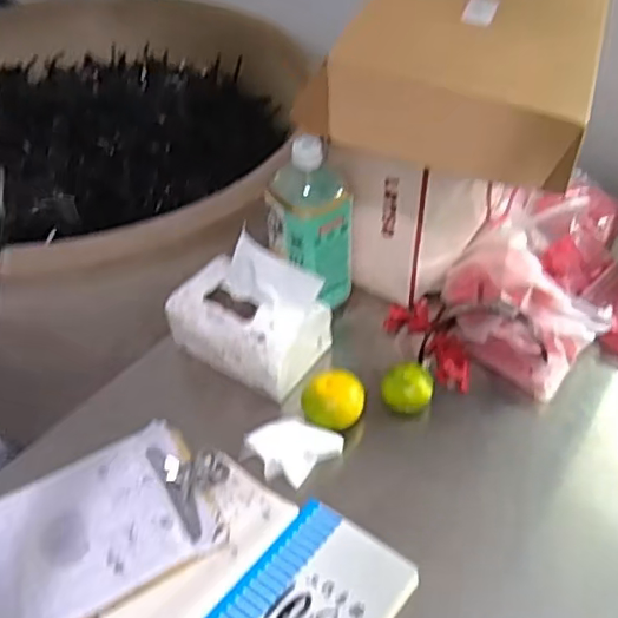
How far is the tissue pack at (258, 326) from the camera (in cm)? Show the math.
Edges: (190, 277), (318, 361)
True size ≈ 16.6 cm
Size in pixels = √((318 - 190)² + (361 - 277)²) = 153 px
Focal length ≈ 690 px
Distance = focal length · true size / size in pixels = 690 · 16.6 / 153 = 74.9 cm
